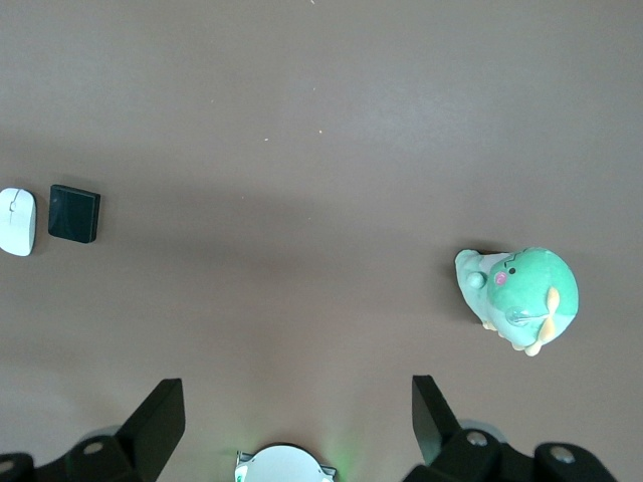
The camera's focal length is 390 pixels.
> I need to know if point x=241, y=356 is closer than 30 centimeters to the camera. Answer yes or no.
No.
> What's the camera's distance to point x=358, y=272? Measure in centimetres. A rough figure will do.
64
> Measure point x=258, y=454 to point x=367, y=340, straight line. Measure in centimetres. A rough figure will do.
31
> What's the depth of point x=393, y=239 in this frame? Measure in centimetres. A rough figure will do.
62
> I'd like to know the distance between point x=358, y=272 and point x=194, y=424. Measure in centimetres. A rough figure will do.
42
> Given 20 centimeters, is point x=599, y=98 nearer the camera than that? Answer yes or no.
No.
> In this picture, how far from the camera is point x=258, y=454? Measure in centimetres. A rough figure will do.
72
